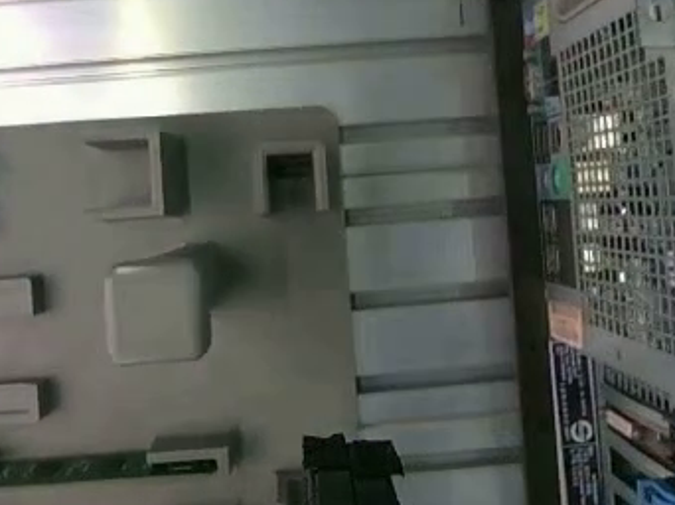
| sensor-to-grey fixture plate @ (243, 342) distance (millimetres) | 368 |
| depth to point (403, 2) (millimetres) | 370 |
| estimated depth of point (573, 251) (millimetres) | 326 |
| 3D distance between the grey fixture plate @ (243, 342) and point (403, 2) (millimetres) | 178 |
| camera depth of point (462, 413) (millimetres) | 384 |
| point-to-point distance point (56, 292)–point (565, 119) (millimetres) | 238 |
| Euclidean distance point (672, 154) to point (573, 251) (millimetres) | 93 |
